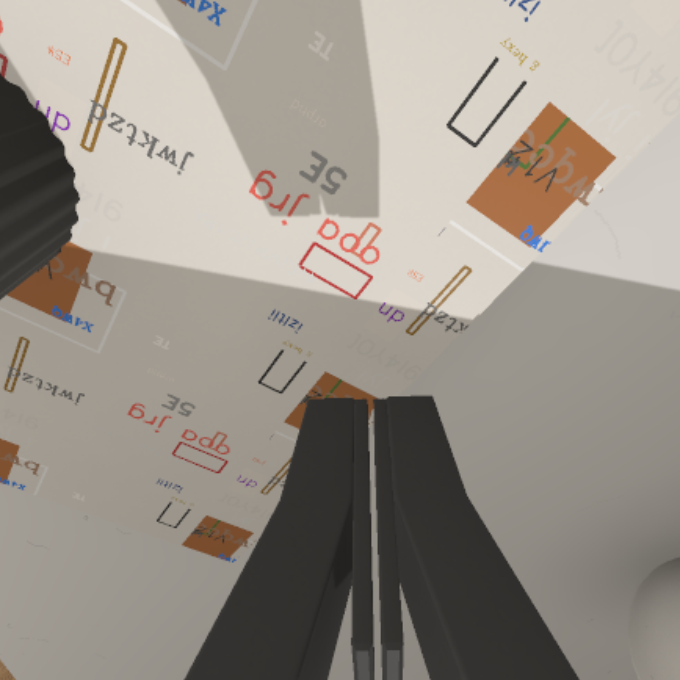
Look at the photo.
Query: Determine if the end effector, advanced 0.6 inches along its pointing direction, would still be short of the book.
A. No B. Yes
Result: B
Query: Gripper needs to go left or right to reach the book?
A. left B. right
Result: A
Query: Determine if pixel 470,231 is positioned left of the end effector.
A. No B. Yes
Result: A
